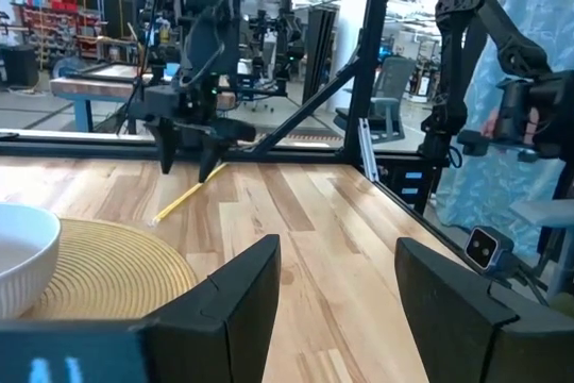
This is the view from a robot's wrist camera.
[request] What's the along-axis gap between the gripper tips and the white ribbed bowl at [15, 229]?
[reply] Something like 190 mm.
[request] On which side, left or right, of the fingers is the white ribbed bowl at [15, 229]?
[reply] Left, that's it.
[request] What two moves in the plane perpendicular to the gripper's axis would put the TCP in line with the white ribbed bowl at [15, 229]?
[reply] You'd move 289 mm to the left and 82 mm down.
